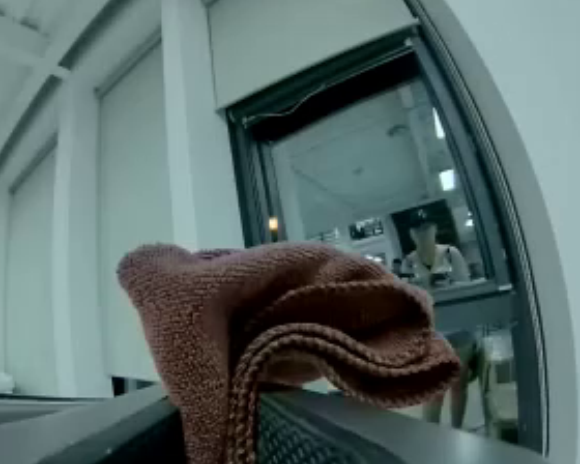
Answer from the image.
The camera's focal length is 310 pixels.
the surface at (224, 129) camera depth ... 108cm
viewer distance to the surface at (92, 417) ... 7cm
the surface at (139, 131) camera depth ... 132cm
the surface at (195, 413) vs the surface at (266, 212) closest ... The surface at (195, 413)
